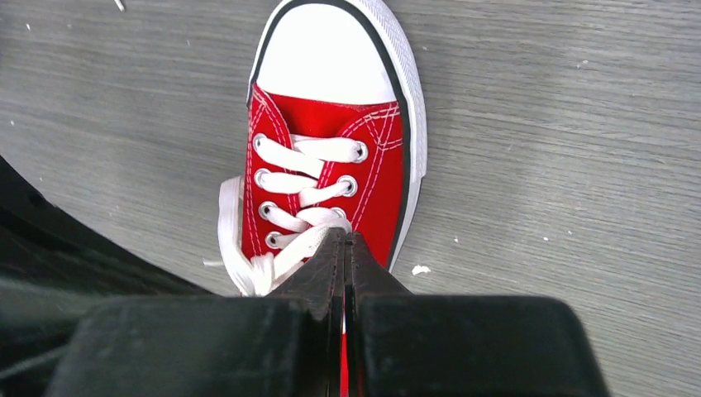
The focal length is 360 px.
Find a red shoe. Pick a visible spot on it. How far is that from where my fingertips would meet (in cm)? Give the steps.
Where the fingertips would meet: at (344, 240), depth ≈ 14.9 cm
Red shoe: at (336, 155), depth ≈ 15.9 cm
Forward = object depth - fingertip depth = 15.9 - 14.9 = 1.0 cm
Right of the fingertips ≈ -0.4 cm
Down from the fingertips ≈ -3.7 cm
Total distance = √(forward² + right² + down²) = √(1.0² + (-0.4)² + (-3.7)²) = 3.9 cm
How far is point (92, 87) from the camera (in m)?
0.241
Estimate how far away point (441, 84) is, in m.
0.183
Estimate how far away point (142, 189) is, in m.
0.248
